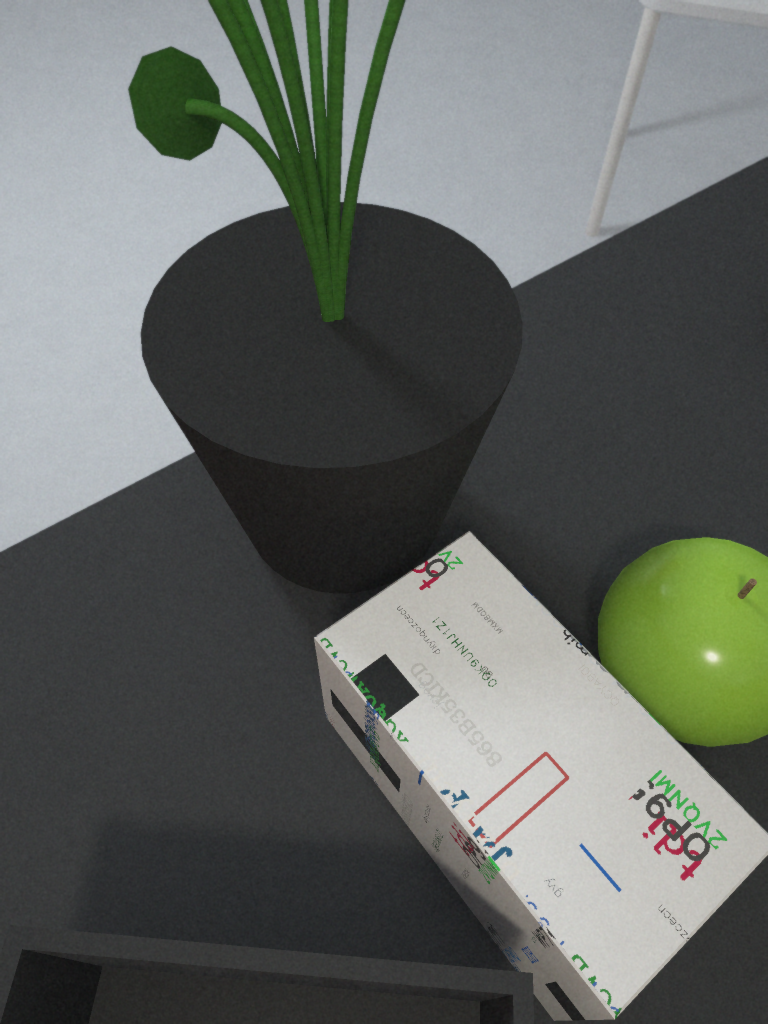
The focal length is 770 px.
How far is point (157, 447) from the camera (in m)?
1.288
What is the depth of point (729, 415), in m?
0.409
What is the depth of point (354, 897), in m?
0.279
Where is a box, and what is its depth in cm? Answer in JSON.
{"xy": [533, 780], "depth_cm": 22.5}
